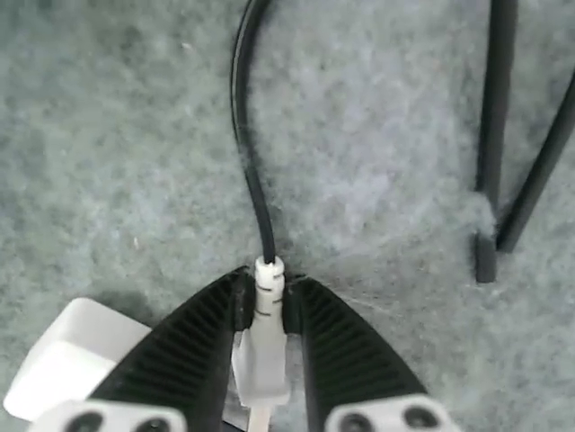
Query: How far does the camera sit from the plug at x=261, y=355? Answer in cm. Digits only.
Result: 11.7
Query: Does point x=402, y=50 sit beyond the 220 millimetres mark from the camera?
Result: no
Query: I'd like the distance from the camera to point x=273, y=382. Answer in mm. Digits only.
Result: 119
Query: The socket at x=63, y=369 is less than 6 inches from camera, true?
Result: yes
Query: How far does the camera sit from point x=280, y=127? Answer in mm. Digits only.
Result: 101
